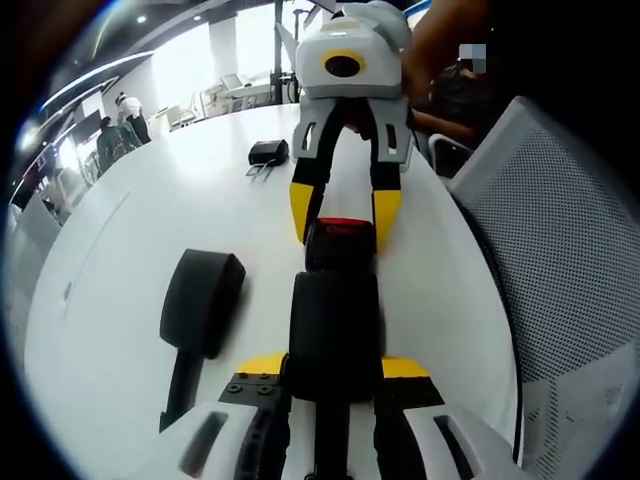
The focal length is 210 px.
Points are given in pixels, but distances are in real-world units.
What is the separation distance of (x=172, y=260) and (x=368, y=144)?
321 mm

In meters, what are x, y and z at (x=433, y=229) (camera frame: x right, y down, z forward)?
(0.101, -0.027, 0.191)

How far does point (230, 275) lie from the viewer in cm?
13.4

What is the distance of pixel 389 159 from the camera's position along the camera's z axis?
144mm

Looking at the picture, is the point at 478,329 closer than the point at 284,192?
Yes

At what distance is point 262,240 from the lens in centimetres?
18.1

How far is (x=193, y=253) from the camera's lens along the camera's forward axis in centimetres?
13.5

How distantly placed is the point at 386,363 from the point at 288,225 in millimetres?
145

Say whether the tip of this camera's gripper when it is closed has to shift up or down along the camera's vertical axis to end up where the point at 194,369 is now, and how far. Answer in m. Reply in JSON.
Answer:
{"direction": "down", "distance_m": 0.019}

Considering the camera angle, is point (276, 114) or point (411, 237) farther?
point (276, 114)

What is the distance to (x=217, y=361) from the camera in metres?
0.117

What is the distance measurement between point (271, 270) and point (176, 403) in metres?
0.129

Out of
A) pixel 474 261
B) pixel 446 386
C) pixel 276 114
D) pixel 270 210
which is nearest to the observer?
pixel 446 386

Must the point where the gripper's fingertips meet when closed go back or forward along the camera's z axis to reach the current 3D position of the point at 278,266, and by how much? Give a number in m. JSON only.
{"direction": "forward", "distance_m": 0.049}

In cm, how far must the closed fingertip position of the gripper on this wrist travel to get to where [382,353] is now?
3.1

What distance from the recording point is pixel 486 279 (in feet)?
0.512

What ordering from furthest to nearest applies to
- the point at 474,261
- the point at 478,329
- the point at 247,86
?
the point at 247,86, the point at 474,261, the point at 478,329

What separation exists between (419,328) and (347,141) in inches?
11.98

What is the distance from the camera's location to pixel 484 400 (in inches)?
3.74

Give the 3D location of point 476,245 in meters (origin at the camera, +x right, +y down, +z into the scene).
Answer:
(0.148, -0.012, 0.180)

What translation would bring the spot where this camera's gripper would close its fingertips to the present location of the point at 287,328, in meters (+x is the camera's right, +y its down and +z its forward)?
(-0.033, -0.011, 0.019)

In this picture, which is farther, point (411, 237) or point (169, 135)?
point (169, 135)

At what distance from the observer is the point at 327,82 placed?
4.72 inches

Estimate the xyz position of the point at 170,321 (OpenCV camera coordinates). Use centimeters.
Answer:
(-10.7, 4.3, 10.7)

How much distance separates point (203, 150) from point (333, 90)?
13.40 inches

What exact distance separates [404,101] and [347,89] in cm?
4.8

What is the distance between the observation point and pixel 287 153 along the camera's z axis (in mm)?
274
